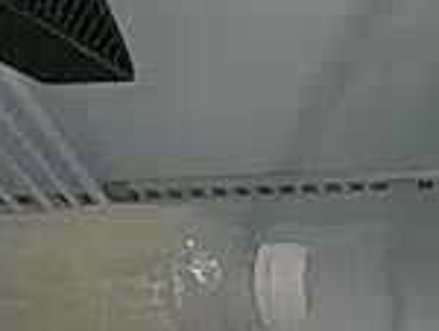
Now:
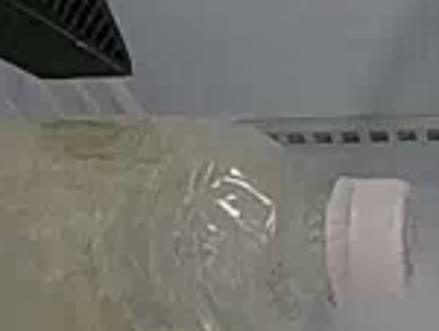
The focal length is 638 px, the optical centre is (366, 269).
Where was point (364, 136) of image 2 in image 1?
[276, 189]
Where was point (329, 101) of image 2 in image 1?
[246, 163]
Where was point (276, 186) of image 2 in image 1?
[221, 252]
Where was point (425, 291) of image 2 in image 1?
[330, 310]
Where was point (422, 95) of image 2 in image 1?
[320, 158]
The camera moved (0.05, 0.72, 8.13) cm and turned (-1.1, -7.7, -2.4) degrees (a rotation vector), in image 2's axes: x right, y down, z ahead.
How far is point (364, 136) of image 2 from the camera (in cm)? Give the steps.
Match in image 1: (276, 189)
Lens distortion: small
With the camera's turn undone = (276, 189) rotated by (1.1, 7.7, 2.4) degrees = (366, 175)
Parallax in y = 175 - 136 = 39 px
Pixels from centre = 175 - 269 = -94 px
Depth = (focal length · move down - pixels from centre · move ahead) / parallax = (638 · 0.72 - (-94) · 8.13) / 39 = (459.36 - (-764.22)) / 39 = 1223.58 / 39 = 31.4 cm
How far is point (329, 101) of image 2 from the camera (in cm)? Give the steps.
Match in image 1: (246, 163)
Lens distortion: small
With the camera's turn undone = (246, 163) rotated by (1.1, 7.7, 2.4) degrees = (338, 149)
Parallax in y = 149 - 101 = 48 px
Pixels from centre = 149 - 269 = -120 px
Depth = (focal length · move down - pixels from centre · move ahead) / parallax = (638 · 0.72 - (-120) · 8.13) / 48 = (459.36 - (-975.6)) / 48 = 1434.96 / 48 = 29.9 cm
